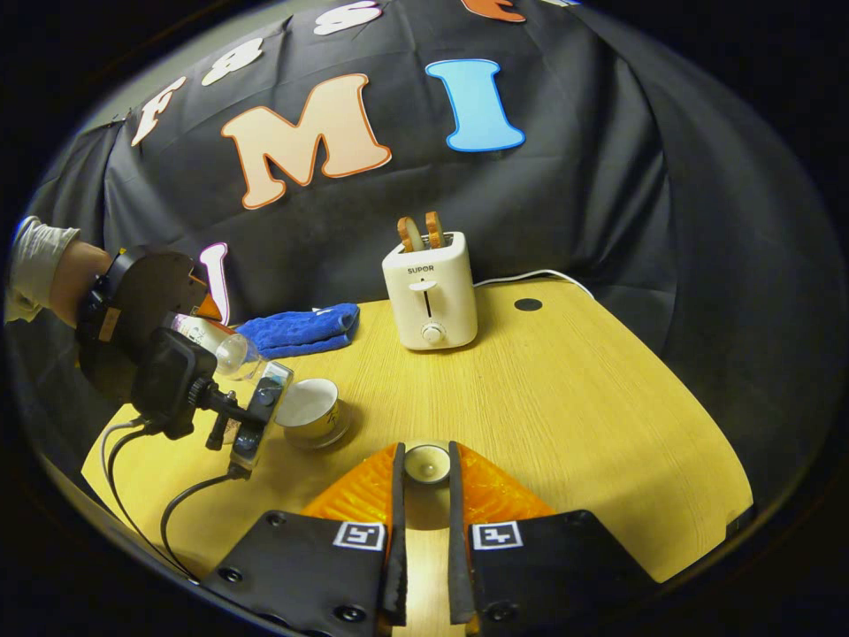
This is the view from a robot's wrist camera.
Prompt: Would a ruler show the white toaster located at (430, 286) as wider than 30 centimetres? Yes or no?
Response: No

